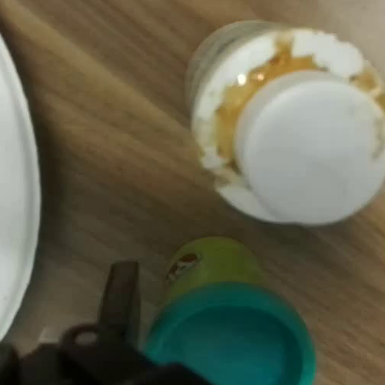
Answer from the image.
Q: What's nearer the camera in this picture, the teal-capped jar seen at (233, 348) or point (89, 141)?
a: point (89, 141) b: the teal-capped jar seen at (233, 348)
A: b: the teal-capped jar seen at (233, 348)
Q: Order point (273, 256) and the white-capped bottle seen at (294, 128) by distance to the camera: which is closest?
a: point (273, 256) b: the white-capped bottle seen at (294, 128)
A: b: the white-capped bottle seen at (294, 128)
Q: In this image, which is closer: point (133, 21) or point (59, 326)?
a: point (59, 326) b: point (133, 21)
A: b: point (133, 21)
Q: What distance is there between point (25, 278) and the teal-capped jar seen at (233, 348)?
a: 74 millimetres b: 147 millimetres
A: a: 74 millimetres
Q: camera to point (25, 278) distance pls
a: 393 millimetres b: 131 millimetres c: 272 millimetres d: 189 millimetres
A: d: 189 millimetres
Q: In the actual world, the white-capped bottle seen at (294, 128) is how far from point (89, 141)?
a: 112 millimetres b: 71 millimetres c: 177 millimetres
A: a: 112 millimetres
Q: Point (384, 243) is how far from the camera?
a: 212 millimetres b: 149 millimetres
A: a: 212 millimetres
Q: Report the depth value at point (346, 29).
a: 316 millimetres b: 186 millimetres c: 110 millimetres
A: b: 186 millimetres
